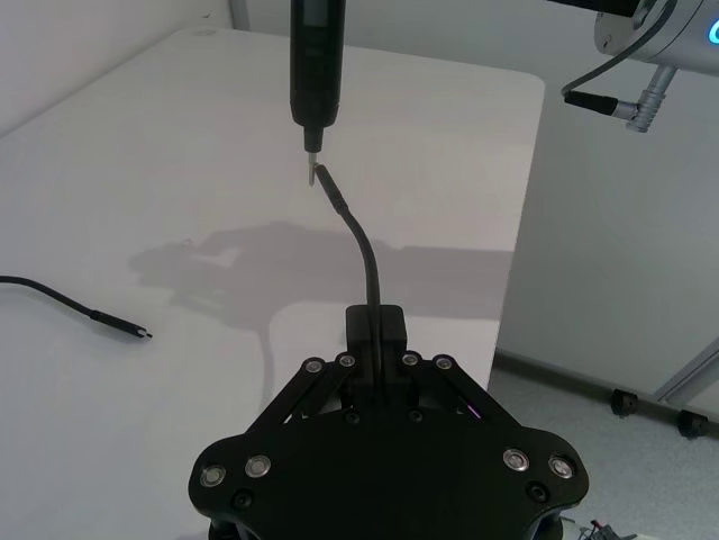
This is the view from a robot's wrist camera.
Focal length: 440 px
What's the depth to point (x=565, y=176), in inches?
about 32.7 inches

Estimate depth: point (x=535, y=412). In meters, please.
about 1.261 meters

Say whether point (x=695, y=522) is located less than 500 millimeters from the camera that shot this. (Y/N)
N

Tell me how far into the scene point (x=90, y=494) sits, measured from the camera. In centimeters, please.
about 22.4 centimeters

